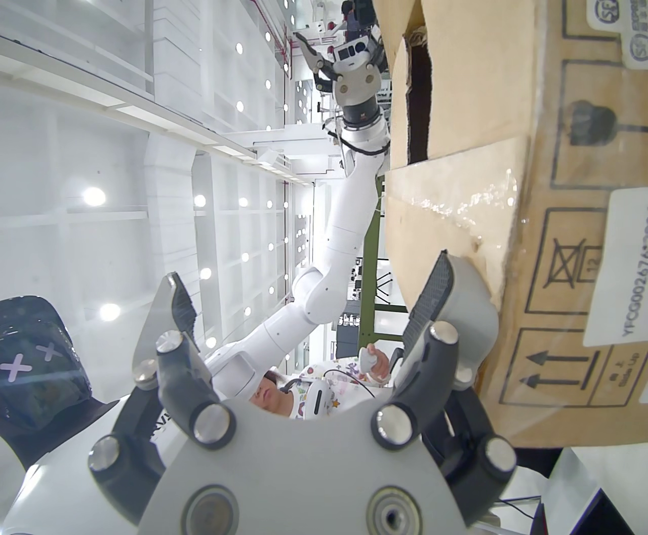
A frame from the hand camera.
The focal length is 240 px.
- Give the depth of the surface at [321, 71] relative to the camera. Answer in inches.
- 13.2in
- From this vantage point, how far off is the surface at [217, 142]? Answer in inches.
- 169.6in
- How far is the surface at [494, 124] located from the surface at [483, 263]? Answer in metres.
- 0.047m
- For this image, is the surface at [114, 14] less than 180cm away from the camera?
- No
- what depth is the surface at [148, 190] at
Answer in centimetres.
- 359.1cm
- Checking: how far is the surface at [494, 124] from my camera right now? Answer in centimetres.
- 7.5cm
